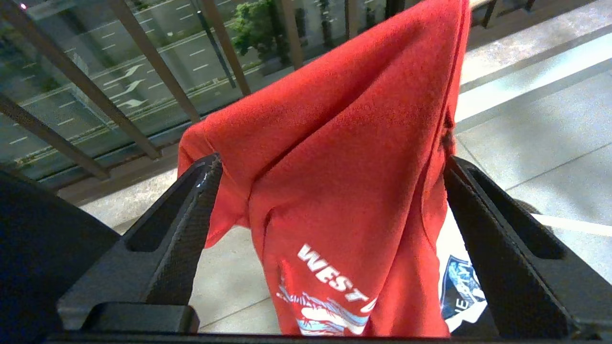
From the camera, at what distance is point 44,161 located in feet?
2.214

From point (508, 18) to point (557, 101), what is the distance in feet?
1.508

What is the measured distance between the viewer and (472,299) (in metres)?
0.500

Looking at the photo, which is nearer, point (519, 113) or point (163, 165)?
point (163, 165)

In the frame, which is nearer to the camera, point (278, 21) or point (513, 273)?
point (513, 273)

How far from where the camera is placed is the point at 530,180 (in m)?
0.957

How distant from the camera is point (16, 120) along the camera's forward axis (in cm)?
57.3

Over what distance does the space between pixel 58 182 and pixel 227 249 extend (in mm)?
471

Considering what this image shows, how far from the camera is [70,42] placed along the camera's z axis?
1.732 feet

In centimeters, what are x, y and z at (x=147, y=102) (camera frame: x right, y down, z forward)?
(-34.5, -15.7, 66.8)

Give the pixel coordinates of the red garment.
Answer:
(344,181)

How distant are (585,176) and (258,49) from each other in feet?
3.345

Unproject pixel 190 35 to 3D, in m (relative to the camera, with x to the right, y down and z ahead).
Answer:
(-0.223, -0.267, 0.593)

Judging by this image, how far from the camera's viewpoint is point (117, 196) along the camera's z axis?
762 mm

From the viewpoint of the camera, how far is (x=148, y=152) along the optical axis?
2.345 ft

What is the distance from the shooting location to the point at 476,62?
82.8 centimetres

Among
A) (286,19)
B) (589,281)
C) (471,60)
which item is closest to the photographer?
(589,281)

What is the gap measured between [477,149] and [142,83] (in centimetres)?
98.2
